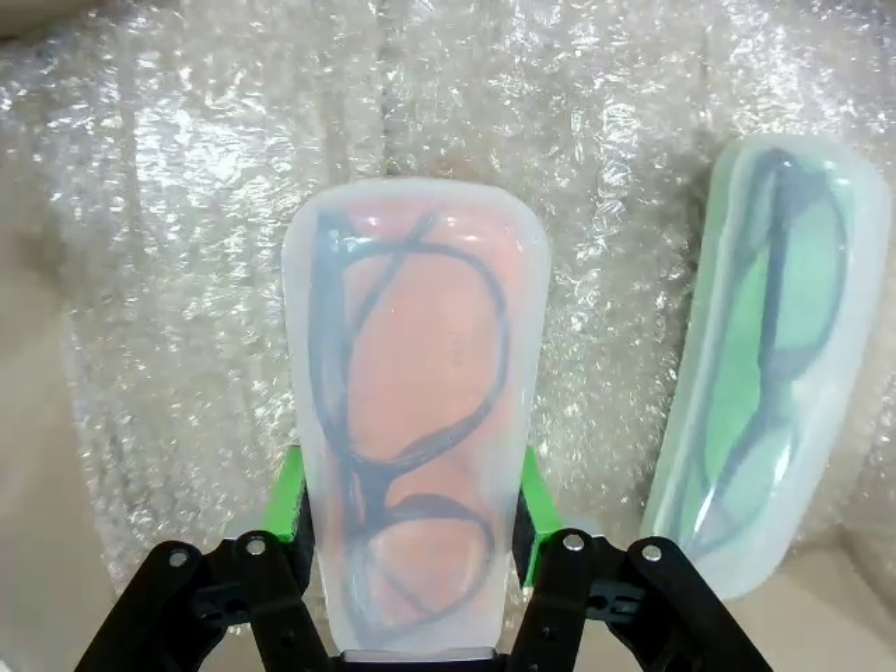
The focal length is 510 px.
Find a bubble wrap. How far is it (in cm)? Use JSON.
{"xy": [168, 210], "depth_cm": 13.0}
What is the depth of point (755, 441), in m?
0.13
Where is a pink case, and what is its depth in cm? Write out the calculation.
Location: (415, 364)
Endpoints: (298, 415), (529, 415)
Size in the image = 529 − 298 = 231 px
Real size ≈ 5.8 cm
Depth = focal length × real size ÷ size in the image = 510 × 5.8 ÷ 231 = 12.8 cm
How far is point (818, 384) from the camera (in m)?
0.13
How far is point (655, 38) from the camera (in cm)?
10.8
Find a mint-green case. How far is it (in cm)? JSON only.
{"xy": [767, 349], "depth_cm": 12.1}
